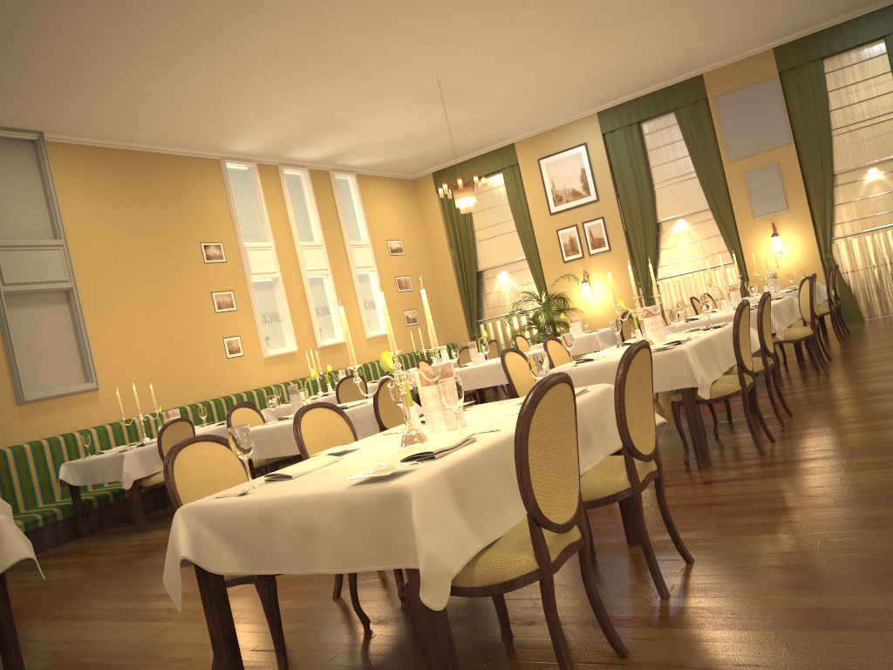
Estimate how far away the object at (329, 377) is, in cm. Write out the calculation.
Opposite edges: (328, 364), (330, 393)
Actual size ≈ 38.9 cm
Apparent size = sqrt((330 - 328)^2 + (393 - 364)^2) = 29 px
Focal length ≈ 770 px
Distance from the camera = focal length * actual size / apparent size = 770 * 38.9 / 29 = 1032.9 cm
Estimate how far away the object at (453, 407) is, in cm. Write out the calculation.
Opposite edges: (448, 376), (457, 428)
Actual size ≈ 19.1 cm
Apparent size = sqrt((457 - 448)^2 + (428 - 376)^2) = 53 px
Distance from the camera = focal length * actual size / apparent size = 770 * 19.1 / 53 = 277.5 cm
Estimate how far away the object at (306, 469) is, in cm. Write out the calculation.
Opposite edges: (266, 481), (336, 456)
Actual size ≈ 27.9 cm
Apparent size = sqrt((336 - 266)^2 + (481 - 456)^2) = 74 px
Distance from the camera = focal length * actual size / apparent size = 770 * 27.9 / 74 = 290.3 cm
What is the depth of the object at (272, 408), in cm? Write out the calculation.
Opposite edges: (271, 395), (276, 421)
Actual size ≈ 22.1 cm
Apparent size = sqrt((276 - 271)^2 + (421 - 395)^2) = 26 px
Distance from the camera = focal length * actual size / apparent size = 770 * 22.1 / 26 = 654.5 cm
